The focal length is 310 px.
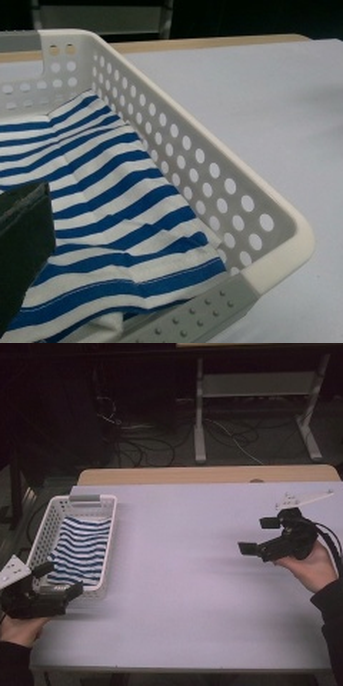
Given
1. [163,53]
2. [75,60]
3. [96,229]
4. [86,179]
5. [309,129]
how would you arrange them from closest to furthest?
1. [96,229]
2. [86,179]
3. [75,60]
4. [309,129]
5. [163,53]

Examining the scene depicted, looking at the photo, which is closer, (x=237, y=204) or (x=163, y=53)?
(x=237, y=204)

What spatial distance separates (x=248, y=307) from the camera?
10.8 cm

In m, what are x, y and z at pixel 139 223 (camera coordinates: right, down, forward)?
(-0.019, 0.031, 0.184)

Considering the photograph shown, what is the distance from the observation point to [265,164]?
0.291m

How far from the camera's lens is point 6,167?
0.225 metres

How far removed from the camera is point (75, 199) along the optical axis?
20.2 centimetres

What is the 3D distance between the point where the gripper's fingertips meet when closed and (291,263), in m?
0.045

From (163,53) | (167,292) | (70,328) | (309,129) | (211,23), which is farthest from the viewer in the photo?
(211,23)

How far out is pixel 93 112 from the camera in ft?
0.860

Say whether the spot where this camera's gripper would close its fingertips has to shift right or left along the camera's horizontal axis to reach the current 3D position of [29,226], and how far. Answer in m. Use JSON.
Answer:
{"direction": "left", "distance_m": 0.047}

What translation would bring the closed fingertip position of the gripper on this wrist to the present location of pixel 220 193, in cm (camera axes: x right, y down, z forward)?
(1.6, 0.6, 6.2)

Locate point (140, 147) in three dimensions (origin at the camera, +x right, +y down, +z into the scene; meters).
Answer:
(-0.021, -0.016, 0.216)

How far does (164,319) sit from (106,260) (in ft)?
0.221

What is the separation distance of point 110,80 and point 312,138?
0.228 meters

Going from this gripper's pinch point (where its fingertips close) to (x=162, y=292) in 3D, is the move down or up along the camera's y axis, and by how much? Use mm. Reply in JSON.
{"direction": "down", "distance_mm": 55}

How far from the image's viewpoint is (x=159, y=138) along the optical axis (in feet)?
0.711

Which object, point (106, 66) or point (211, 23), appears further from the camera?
point (211, 23)

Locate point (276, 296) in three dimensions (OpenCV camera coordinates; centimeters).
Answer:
(6.4, 7.6, 18.7)

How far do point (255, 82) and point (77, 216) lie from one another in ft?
1.114

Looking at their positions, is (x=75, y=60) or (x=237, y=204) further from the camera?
(x=75, y=60)

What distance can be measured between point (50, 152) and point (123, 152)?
0.200 ft

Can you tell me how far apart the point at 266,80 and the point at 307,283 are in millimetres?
326

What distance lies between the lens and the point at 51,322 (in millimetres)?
130

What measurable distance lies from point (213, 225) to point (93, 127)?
0.124 m

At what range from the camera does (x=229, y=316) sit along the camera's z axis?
0.101m

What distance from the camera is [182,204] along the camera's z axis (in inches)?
7.29
